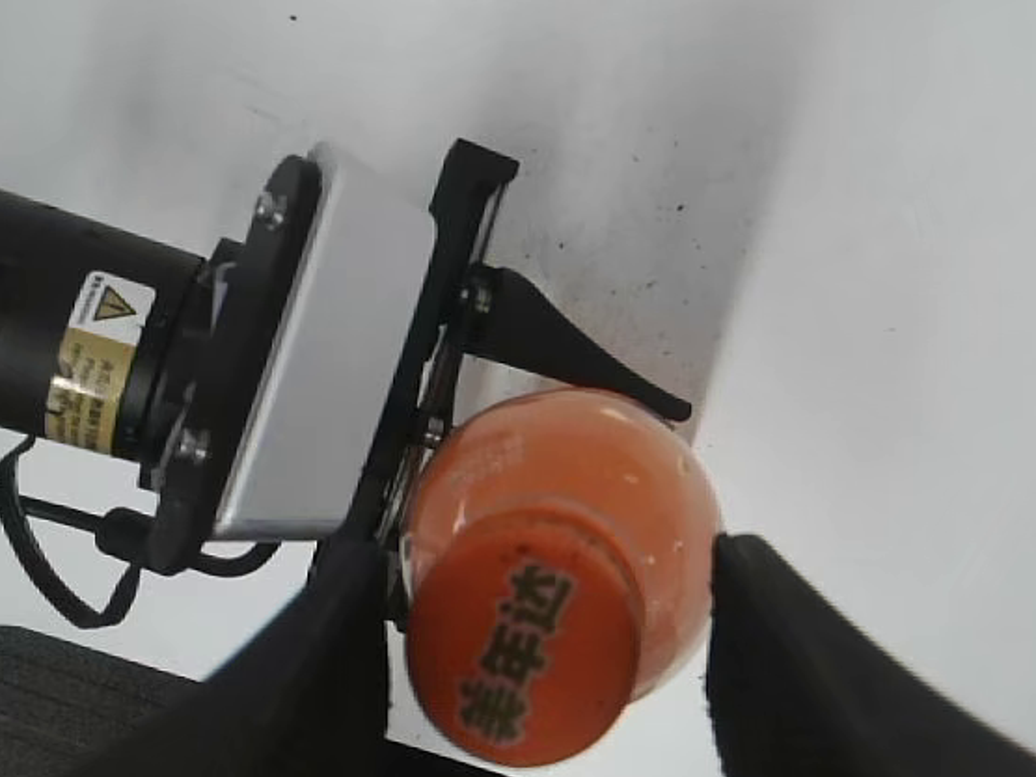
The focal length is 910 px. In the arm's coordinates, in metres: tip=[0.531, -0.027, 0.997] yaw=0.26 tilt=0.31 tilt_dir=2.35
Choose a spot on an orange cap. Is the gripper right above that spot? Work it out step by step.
Orange cap: at (507, 707)
Going straight down, the gripper lands at: (628, 397)
Gap right in the image ~ -0.004 m
Gap up in the image ~ -0.011 m
Image right, in the arm's axes = (cos(yaw), sin(yaw)) = (cos(0.26), sin(0.26)) = (0.966, 0.257)
Image up, in the arm's axes = (-sin(yaw), cos(yaw)) = (-0.257, 0.966)
Move = gap right * image right + gap up * image up = -0.004 * (0.966, 0.257) + (-0.011) * (-0.257, 0.966) = (-0.001, -0.012) m
Goal = tip + move = (0.531, -0.027) + (-0.001, -0.012) = (0.530, -0.039) m
Distance to move = sqrt((-0.001)**2 + (-0.012)**2) = 0.012 m
Lined up (within 0.02 m)? 0.012 < 0.02, so yes
